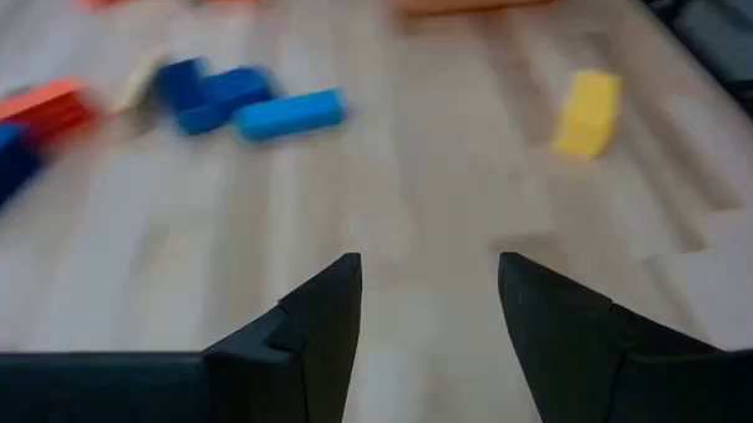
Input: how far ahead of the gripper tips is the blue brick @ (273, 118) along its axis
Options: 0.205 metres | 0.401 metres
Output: 0.205 metres
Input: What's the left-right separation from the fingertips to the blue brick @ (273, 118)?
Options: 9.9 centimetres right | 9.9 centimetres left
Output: 9.9 centimetres left
